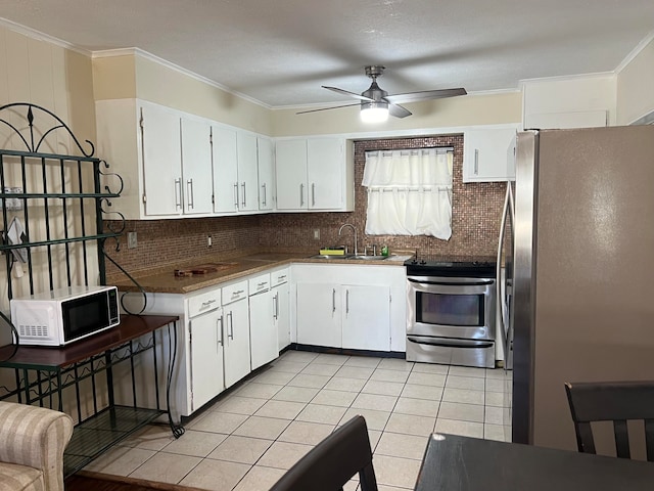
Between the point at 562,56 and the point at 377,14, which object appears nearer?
the point at 377,14

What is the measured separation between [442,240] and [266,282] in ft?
5.89

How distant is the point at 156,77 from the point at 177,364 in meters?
1.86

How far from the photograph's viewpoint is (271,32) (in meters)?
2.89

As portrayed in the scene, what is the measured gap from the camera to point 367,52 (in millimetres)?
3293

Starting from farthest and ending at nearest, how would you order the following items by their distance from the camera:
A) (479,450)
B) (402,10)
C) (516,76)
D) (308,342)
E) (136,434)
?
1. (308,342)
2. (516,76)
3. (136,434)
4. (402,10)
5. (479,450)

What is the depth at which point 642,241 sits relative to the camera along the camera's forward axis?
7.22 ft

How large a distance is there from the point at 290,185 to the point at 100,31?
8.07 ft

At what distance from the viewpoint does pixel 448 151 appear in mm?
4898

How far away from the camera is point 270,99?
473cm

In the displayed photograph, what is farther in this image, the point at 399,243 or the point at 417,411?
the point at 399,243

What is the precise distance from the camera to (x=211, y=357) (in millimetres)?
3494

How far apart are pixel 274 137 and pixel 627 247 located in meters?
3.56

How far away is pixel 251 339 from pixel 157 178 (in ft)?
4.71

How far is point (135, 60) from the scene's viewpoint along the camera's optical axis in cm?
321

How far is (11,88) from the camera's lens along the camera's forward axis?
8.98 ft

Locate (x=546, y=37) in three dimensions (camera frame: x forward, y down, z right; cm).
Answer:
(306, -122, 129)

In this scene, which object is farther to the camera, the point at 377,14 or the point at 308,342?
the point at 308,342

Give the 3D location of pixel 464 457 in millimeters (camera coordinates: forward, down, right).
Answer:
(1349, 550, 357)

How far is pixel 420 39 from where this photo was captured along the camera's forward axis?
305cm

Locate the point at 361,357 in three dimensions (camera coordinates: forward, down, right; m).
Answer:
(4.73, 1.02, 0.31)

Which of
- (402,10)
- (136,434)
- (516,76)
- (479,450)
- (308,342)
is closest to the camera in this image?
(479,450)

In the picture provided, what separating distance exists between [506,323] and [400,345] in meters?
1.70
